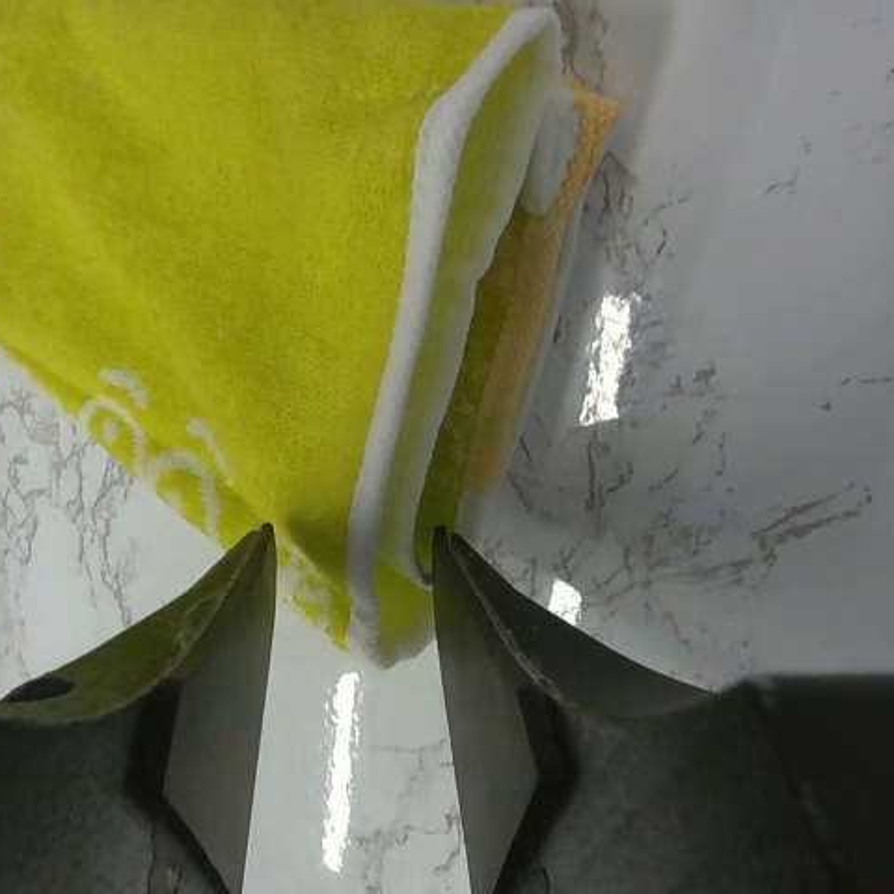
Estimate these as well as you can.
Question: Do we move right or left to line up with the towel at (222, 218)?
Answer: left

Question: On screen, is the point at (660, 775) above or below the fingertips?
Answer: below

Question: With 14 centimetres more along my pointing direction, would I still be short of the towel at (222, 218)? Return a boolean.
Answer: false

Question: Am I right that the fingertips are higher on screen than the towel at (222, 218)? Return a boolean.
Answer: false

